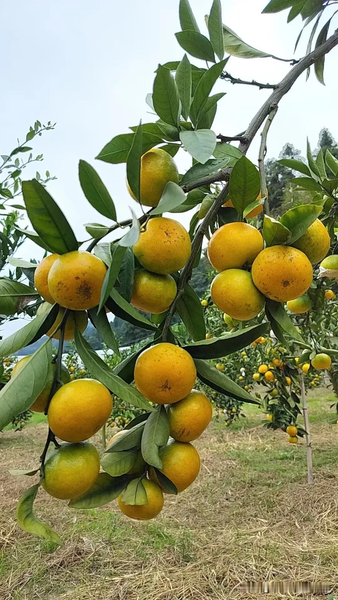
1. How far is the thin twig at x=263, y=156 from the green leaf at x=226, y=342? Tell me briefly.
Roughly 0.247 meters.
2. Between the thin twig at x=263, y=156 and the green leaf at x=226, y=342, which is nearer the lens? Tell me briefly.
Closer: the green leaf
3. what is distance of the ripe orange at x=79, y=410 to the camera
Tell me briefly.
0.526 meters from the camera.
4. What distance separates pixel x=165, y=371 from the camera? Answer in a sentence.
The depth is 0.577 meters.
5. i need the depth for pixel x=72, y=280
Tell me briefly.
0.518 meters from the camera.
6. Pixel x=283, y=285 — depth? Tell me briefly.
Somewhere near 0.591 meters.
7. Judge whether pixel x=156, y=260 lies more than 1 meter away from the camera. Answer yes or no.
no
